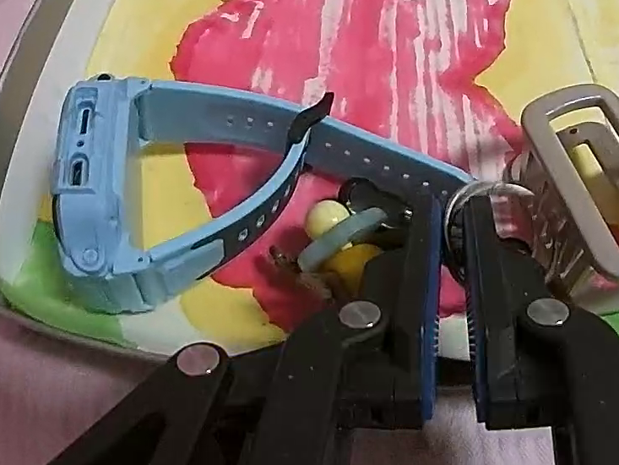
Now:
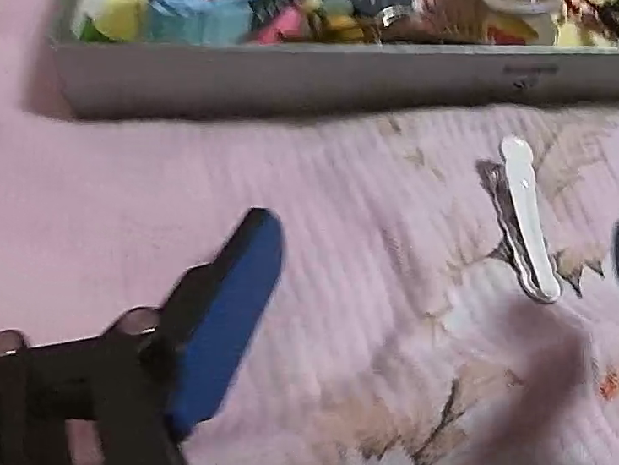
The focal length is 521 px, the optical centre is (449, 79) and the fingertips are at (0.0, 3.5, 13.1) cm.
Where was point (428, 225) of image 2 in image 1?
out of view
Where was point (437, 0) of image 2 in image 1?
[526, 177]
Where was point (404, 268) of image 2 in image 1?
out of view
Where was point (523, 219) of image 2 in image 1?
out of view
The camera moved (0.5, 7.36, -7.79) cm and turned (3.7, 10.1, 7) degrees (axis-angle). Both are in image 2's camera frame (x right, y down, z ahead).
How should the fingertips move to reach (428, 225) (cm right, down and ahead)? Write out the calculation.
Same point in image 1: out of view, so can't triangulate
Depth ≈ 14.2 cm
Right of the camera = (x - centre x) * depth / focal length = (428 - 449) * 14.2 / 521 = -0.6 cm
Down from the camera = (y - centre y) * depth / focal length = (225 - 79) * 14.2 / 521 = 4.0 cm
From the fingertips = (right, down, depth) - fingertips = (-0.6, 4.0, 14.2) - (0.0, 3.5, 13.1) = (-0.6, 0.5, 1.1) cm
Between the fingers? maybe
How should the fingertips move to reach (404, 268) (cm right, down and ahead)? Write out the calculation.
Same point in image 1: out of view, so can't triangulate
Depth ≈ 12.9 cm
Right of the camera ≈ -1.2 cm
Down from the camera ≈ 4.9 cm
From the fingertips = (right, down, depth) - fingertips = (-1.2, 4.9, 12.9) - (0.0, 3.5, 13.1) = (-1.2, 1.4, -0.2) cm
Between the fingers? maybe
